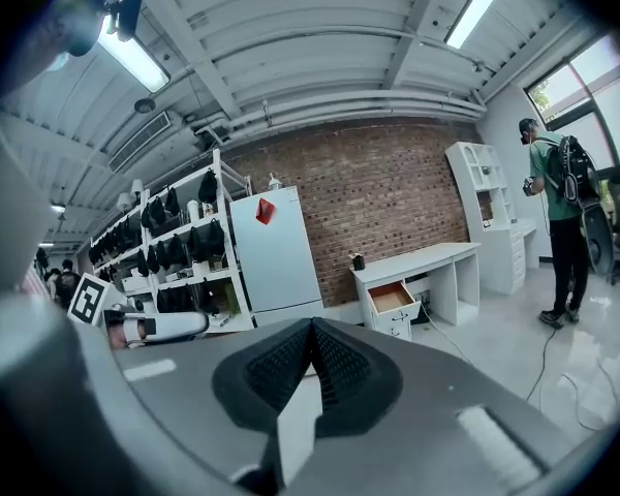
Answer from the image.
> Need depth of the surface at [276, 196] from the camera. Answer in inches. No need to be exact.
Close to 42 in.
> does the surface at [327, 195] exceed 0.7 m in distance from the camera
yes
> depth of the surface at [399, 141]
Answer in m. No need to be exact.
Maybe 1.58 m.
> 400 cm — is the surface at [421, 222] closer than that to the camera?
yes
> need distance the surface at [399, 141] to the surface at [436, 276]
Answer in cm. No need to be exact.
Roughly 170 cm in a straight line.
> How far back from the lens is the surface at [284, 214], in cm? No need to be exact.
108 cm from the camera.
